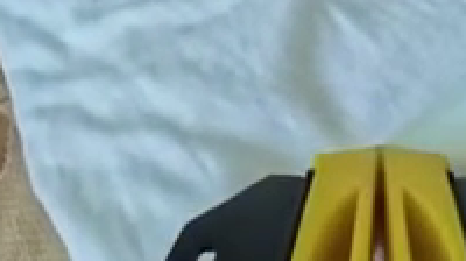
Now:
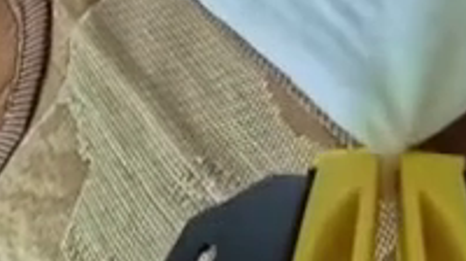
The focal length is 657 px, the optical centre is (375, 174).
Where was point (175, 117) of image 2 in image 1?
out of view
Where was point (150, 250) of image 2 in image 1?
out of view
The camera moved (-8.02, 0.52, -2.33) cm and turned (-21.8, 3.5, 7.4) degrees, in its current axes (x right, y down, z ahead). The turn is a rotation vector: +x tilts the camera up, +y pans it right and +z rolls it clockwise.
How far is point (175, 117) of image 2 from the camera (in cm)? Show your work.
In image 1: out of view, so can't triangulate
Depth ≈ 25.2 cm
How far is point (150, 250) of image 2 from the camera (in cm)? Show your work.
In image 1: out of view, so can't triangulate
Depth ≈ 24.1 cm
